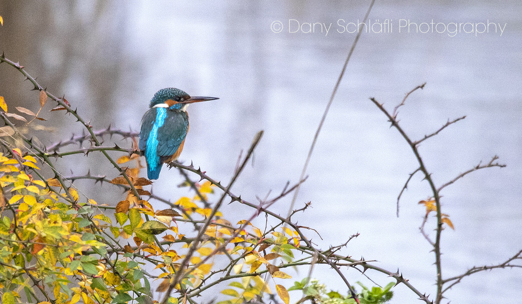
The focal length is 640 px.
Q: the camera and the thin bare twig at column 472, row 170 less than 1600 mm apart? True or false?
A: true
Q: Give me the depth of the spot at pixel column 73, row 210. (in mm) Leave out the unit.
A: 657
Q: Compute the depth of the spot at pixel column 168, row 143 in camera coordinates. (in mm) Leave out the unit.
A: 907
